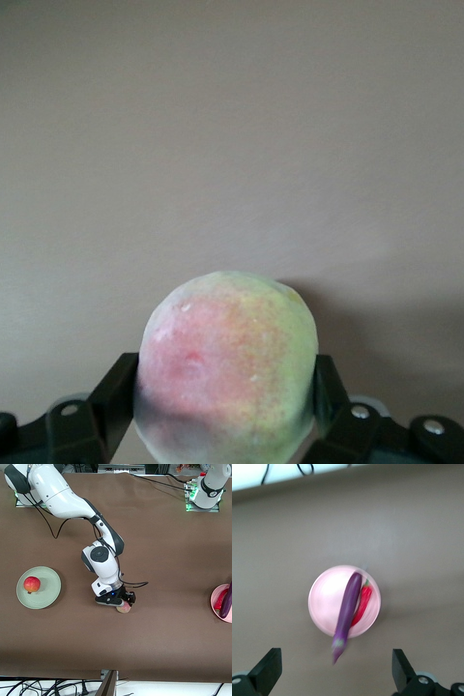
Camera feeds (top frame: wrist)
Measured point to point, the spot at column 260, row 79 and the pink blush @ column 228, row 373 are 17cm apart.
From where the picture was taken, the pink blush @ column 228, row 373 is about 12cm away.
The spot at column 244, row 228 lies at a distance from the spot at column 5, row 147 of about 20cm.
